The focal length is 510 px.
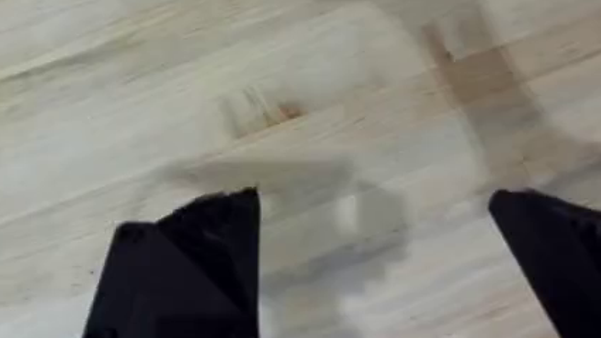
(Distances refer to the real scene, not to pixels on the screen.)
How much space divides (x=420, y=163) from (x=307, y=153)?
0.115 meters

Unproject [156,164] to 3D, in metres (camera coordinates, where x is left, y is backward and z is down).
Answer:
(0.144, -0.505, -0.004)

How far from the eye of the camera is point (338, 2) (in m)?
0.535

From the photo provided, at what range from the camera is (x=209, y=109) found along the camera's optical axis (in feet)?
1.687

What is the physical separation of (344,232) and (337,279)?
0.047 metres

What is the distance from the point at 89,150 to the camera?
0.499 metres

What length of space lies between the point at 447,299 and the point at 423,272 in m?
0.035

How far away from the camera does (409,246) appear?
1.727ft

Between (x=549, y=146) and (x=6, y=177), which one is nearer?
(x=6, y=177)

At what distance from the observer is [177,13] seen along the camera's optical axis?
0.517 m

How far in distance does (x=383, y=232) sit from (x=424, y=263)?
0.051 m

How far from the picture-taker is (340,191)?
20.58 inches

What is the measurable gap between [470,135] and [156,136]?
0.318 m

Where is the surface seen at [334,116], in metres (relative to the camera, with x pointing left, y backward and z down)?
(-0.034, -0.527, -0.053)

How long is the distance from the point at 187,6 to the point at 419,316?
389 mm

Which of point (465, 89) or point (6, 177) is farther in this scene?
point (465, 89)

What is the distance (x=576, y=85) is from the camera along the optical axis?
555 millimetres

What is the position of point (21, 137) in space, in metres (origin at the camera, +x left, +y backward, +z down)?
(0.278, -0.493, -0.031)

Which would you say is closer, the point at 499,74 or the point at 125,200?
the point at 125,200

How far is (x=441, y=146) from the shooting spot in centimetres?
53.6

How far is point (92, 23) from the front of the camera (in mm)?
507
